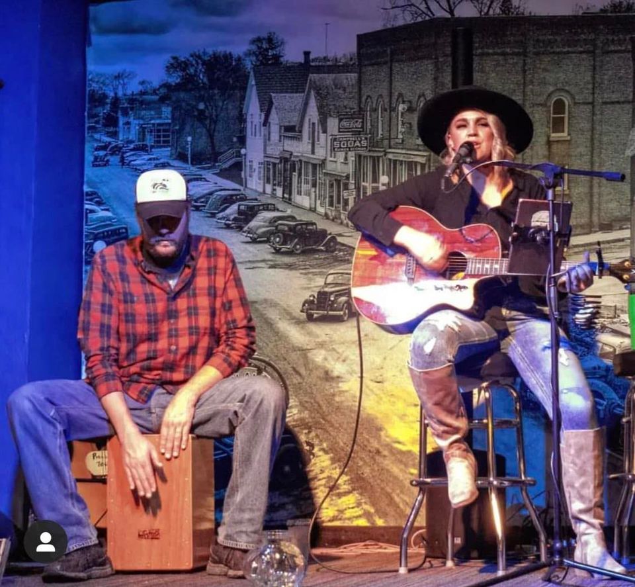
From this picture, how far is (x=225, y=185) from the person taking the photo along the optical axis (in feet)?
18.1

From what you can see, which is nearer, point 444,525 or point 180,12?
point 444,525

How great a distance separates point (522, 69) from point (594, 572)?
107 inches

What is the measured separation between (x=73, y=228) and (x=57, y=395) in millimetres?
1323

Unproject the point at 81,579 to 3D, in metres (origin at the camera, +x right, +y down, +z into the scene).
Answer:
(-0.85, 1.03, 3.82)

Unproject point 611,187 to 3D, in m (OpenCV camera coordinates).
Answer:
(1.44, -0.52, 5.19)

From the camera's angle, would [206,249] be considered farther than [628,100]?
No

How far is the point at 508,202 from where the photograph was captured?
14.4 feet

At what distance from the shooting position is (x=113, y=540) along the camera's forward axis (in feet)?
13.1

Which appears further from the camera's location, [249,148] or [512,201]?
[249,148]

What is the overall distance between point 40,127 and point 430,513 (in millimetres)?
2433

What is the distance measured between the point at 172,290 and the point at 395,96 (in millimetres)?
1684

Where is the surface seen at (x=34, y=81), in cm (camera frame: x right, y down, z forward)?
(-126, -94, 471)

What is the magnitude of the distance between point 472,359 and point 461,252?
43 centimetres

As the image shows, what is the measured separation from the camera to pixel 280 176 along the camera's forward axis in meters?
5.50

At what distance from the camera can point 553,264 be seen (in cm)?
358

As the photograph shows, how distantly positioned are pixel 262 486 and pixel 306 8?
2.57 meters

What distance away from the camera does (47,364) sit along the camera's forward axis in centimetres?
480

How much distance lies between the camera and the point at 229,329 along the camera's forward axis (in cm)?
431

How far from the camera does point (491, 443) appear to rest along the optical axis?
4238 mm

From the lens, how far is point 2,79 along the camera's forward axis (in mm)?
4715
